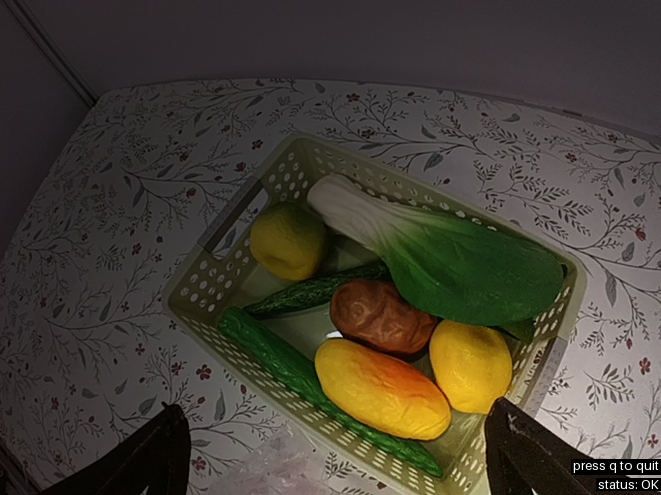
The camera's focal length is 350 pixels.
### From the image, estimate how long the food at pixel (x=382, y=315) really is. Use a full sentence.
In the real world, the longest dimension of the food at pixel (x=382, y=315) is about 8.6 cm.

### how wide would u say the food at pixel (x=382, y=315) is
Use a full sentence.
In reality, the food at pixel (x=382, y=315) is 5.1 cm wide.

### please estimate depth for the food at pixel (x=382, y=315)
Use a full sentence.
Looking through the camera, the food at pixel (x=382, y=315) is about 26.5 cm away.

